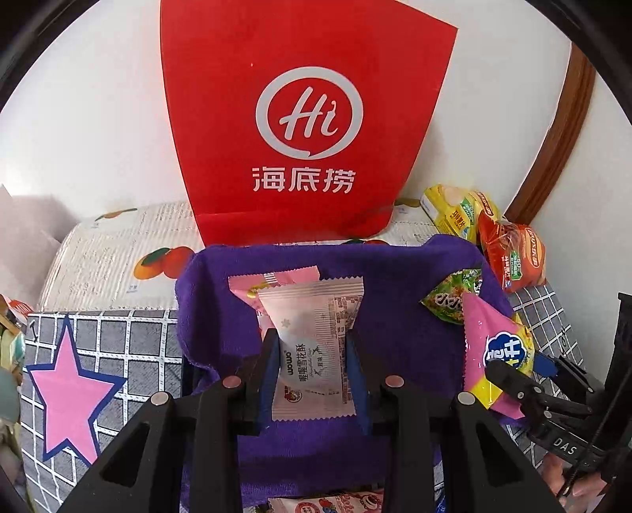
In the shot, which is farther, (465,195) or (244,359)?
(465,195)

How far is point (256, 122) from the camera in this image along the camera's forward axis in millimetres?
159

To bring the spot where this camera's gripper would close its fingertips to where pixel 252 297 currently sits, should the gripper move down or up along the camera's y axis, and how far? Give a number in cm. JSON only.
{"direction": "up", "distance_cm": 1.9}

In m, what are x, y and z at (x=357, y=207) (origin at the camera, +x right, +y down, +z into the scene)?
(0.049, -0.071, 0.251)

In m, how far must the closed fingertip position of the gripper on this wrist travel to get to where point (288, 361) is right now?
0.022

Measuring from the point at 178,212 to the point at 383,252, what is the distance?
279 millimetres

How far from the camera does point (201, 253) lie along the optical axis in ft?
0.710

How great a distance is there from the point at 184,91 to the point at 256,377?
191mm

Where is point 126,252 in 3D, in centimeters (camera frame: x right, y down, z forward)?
(-24.3, -2.8, 24.9)

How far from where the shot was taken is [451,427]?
2.21 inches

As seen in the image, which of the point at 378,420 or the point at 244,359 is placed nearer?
the point at 378,420

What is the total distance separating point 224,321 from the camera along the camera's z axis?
8.29 inches

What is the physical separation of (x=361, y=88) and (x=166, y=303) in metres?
0.268

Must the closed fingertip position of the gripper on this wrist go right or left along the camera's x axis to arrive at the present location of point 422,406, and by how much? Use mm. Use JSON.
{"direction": "right", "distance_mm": 34}

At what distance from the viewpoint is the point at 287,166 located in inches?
7.86

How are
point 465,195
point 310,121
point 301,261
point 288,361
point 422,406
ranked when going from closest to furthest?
point 422,406
point 288,361
point 310,121
point 301,261
point 465,195

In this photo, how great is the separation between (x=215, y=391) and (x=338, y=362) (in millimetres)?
63

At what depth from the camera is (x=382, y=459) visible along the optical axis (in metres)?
0.150

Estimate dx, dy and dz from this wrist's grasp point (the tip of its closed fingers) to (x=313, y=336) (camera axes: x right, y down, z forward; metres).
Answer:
(0.001, -0.005, -0.016)

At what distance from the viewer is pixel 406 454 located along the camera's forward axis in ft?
0.146

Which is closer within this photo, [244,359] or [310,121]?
[310,121]

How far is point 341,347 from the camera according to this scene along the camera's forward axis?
11.4 centimetres

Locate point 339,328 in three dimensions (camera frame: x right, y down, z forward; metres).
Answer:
(0.013, 0.026, 0.116)

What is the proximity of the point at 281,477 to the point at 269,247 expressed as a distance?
0.203 meters

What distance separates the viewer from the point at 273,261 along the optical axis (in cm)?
22.9

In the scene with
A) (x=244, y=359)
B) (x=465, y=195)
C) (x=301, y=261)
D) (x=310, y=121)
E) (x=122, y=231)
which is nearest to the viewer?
(x=310, y=121)

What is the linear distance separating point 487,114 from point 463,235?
9.47 inches
